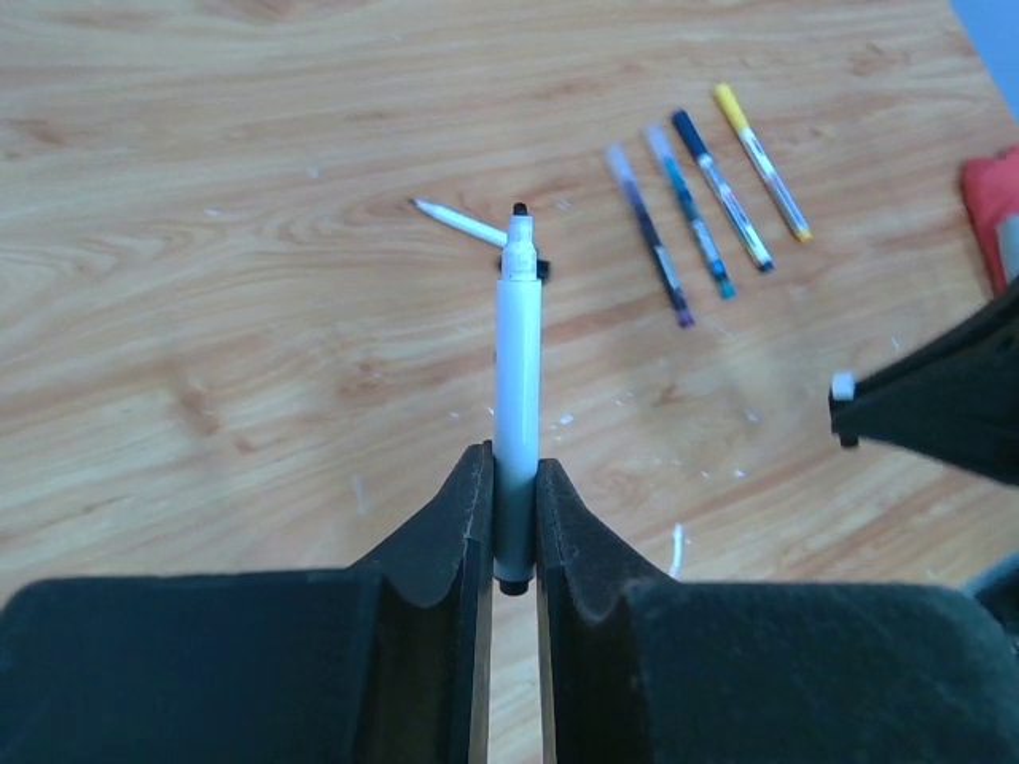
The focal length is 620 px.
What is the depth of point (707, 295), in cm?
44.5
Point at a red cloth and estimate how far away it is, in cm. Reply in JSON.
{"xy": [989, 175], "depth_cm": 54.1}
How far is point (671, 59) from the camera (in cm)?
49.8
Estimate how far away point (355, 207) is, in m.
0.385
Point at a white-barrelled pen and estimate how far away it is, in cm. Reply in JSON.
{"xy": [518, 293], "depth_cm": 12.1}
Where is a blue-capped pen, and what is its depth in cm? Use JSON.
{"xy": [656, 136], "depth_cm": 46.2}
